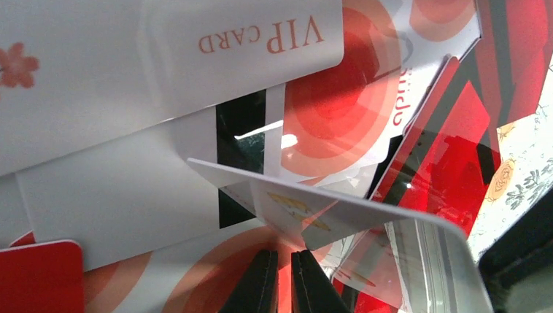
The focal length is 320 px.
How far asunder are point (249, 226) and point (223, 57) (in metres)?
0.044

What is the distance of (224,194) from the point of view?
77 millimetres

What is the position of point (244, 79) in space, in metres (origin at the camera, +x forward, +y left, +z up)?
(0.070, 0.007, 0.017)

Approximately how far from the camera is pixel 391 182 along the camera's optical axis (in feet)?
0.382

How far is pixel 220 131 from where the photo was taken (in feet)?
0.233

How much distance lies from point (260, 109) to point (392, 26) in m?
0.050

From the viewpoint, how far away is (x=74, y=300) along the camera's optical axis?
6.4 cm

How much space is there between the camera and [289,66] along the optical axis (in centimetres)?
7.5

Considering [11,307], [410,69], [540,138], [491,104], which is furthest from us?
[540,138]

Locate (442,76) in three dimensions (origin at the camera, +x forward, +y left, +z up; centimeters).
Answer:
(11.4, -6.1, 2.9)

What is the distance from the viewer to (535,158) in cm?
19.7

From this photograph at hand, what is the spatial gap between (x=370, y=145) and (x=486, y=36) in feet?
0.231

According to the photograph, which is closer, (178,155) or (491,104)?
(178,155)

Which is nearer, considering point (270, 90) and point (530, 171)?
point (270, 90)

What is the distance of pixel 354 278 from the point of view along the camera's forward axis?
0.333 feet

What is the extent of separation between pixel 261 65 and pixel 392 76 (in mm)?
49

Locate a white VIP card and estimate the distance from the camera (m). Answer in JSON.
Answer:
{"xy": [260, 37], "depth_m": 0.069}

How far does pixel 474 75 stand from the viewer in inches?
4.97
